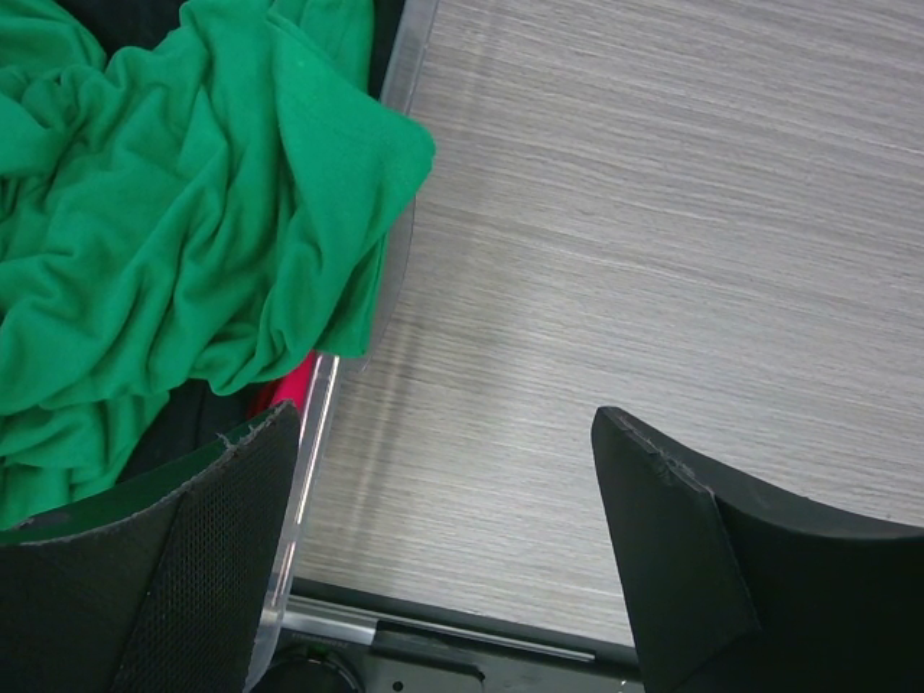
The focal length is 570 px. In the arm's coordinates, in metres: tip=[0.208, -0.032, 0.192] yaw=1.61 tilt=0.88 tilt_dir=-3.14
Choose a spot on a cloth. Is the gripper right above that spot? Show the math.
Cloth: pixel (207, 186)
Going straight down, the gripper lands at: (438, 381)
Error right in the picture ≈ -0.097 m
Error up in the picture ≈ 0.085 m
Picture right, in the arm's axes = (cos(yaw), sin(yaw)) = (cos(1.61), sin(1.61)) = (-0.039, 0.999)
Picture up, in the arm's axes = (-sin(yaw), cos(yaw)) = (-0.999, -0.039)
Move = error right · picture right + error up · picture up = -0.097 · (-0.039, 0.999) + 0.085 · (-0.999, -0.039) = (-0.081, -0.100) m
New position = tip + move = (0.208, -0.032) + (-0.081, -0.100) = (0.127, -0.132) m
Length of the move = √((-0.081)² + (-0.100)²) = 0.129 m
Lined up (within 0.02 m)? 0.129 ≥ 0.02, so no
